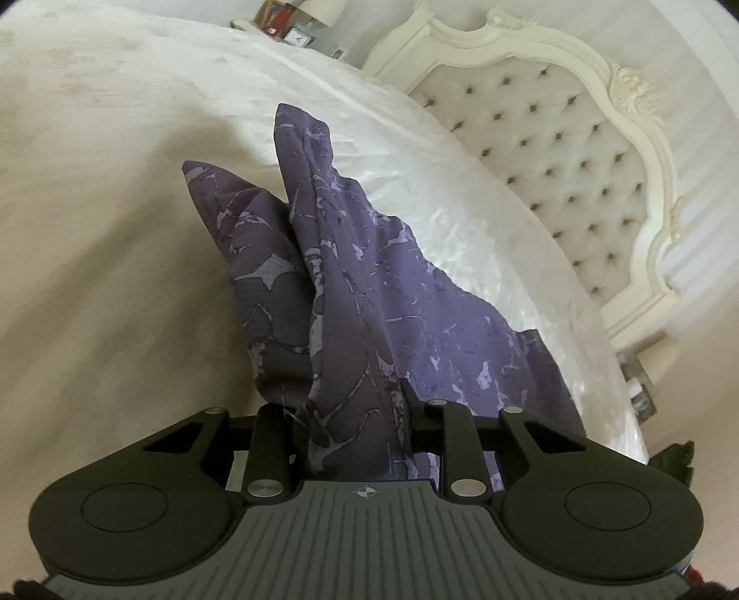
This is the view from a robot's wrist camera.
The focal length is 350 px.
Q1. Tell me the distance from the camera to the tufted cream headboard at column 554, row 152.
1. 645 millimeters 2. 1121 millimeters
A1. 2.

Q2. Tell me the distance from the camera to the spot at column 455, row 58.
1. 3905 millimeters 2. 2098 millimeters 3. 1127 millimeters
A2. 3.

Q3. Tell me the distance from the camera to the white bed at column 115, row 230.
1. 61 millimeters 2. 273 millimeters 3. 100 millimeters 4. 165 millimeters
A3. 4.

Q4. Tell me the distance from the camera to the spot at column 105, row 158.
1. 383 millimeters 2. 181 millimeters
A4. 2.

